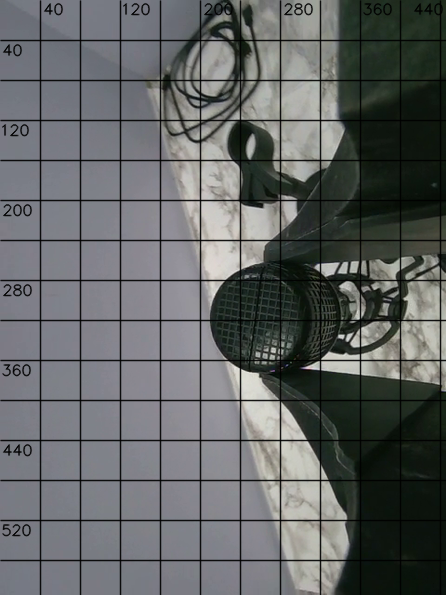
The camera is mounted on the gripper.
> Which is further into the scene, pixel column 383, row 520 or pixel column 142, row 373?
pixel column 142, row 373
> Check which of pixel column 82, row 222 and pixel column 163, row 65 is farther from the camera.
pixel column 163, row 65
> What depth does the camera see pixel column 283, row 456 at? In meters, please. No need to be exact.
0.67 m
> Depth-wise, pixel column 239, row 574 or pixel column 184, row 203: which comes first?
pixel column 239, row 574
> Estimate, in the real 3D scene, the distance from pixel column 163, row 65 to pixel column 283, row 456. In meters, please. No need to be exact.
0.89 m
